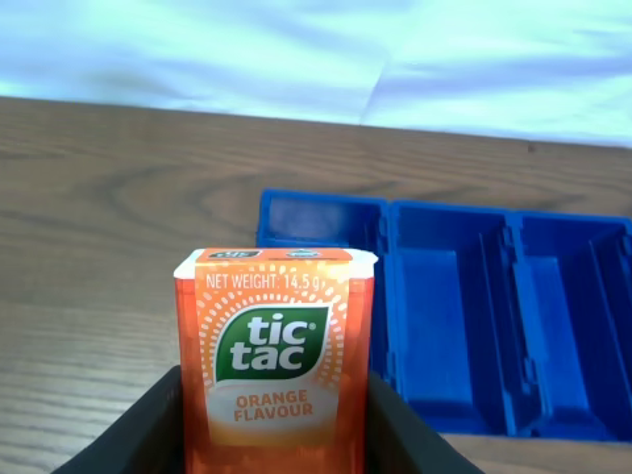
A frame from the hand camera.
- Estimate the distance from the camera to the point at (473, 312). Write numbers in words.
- thirty-nine centimetres
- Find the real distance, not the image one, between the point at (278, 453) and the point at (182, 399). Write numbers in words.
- two centimetres
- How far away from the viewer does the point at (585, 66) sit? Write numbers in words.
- thirty-six centimetres
